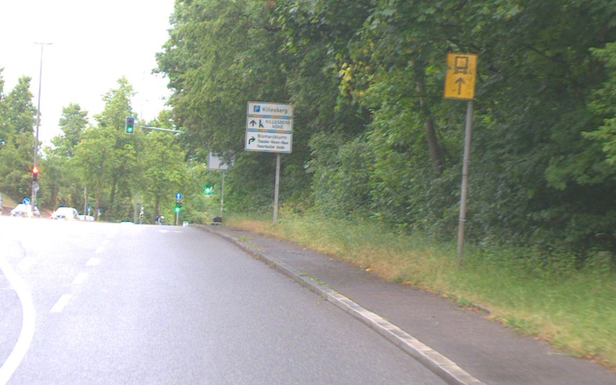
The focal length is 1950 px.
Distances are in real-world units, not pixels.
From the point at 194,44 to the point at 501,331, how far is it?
5455 cm

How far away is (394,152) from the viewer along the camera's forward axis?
40041 mm

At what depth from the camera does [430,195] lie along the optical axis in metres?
39.7

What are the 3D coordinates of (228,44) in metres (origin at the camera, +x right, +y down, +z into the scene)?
(-2.52, -4.68, 61.79)

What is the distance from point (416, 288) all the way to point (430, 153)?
14.1 metres

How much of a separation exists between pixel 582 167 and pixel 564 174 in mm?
932

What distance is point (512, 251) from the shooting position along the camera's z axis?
28.4 m

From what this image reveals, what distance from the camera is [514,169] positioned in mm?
29854

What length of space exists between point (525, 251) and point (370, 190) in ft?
60.8

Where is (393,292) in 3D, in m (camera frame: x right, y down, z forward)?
(1.08, 1.27, 24.84)

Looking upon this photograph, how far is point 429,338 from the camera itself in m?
17.7

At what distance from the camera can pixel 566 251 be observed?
2840cm

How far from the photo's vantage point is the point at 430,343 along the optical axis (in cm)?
1720

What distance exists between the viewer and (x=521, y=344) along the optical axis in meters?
17.2

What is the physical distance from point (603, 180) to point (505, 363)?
11380mm

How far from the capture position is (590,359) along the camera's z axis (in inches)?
639

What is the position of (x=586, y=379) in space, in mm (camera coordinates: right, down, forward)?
(2061, 1371, 14474)

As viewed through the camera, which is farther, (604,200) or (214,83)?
(214,83)

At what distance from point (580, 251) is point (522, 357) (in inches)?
460
